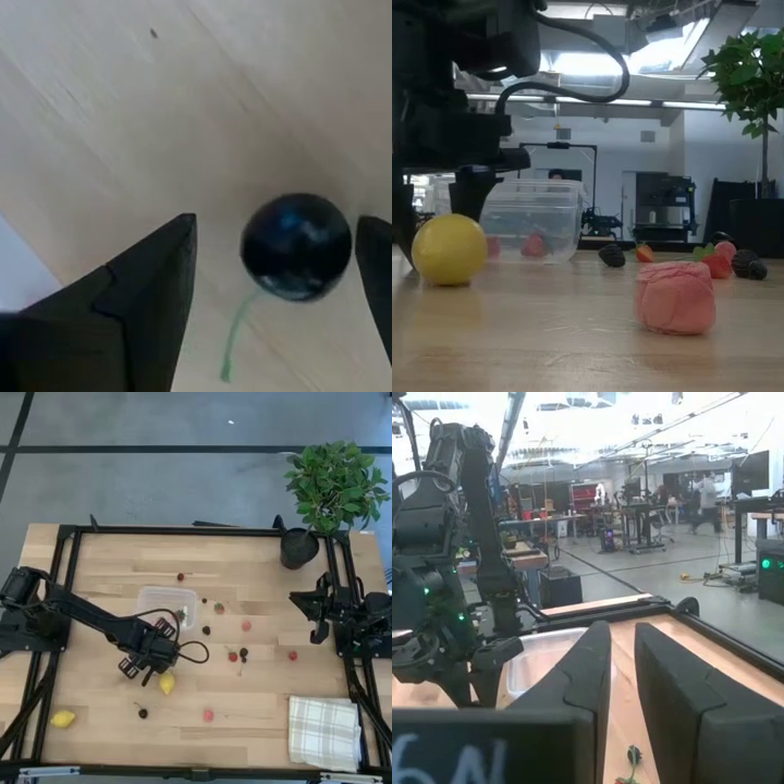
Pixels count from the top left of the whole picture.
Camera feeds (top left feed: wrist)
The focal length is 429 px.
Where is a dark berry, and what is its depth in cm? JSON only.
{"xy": [297, 246], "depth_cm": 8.9}
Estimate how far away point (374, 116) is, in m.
0.093
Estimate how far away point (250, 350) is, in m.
0.120
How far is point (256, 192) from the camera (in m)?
0.104
